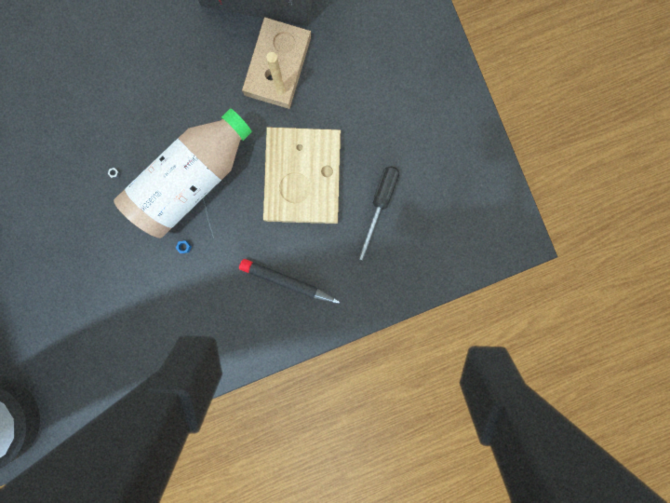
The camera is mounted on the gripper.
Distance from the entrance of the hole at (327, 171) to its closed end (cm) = 0.6
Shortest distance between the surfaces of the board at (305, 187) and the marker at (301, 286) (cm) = 4.7
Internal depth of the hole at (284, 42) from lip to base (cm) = 0.3
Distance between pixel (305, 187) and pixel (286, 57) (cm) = 14.5
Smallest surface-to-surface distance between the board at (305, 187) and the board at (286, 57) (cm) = 2.7
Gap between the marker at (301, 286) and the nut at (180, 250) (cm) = 5.9
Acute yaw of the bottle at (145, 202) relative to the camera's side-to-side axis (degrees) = 45
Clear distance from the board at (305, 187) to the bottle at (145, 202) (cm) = 1.6
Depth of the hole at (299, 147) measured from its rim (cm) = 0.5
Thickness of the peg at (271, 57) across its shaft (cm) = 1.0
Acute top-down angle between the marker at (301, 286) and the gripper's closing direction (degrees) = 20
